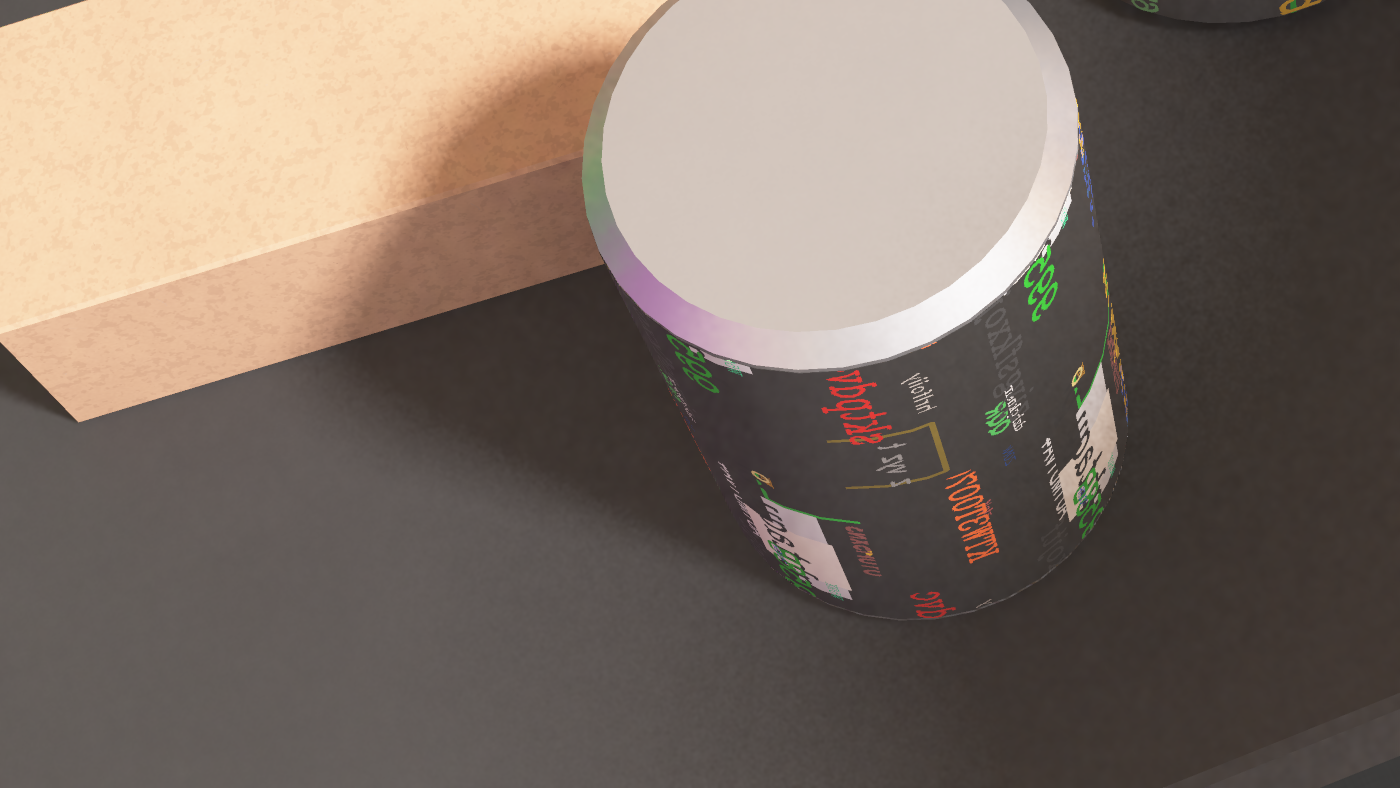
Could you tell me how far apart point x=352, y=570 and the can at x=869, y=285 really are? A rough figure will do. Looks like 6 in.
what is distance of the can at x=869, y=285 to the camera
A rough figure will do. It's roughly 16 in from the lens.
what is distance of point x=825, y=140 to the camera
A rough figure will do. Approximately 16 in.
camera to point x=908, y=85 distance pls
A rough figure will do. About 16 in.
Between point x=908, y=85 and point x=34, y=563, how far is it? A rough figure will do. ~8 in
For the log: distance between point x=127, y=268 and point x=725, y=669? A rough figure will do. About 5 in.
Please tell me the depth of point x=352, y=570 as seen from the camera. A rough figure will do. 21 in from the camera.
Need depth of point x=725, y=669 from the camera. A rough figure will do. Around 20 in.
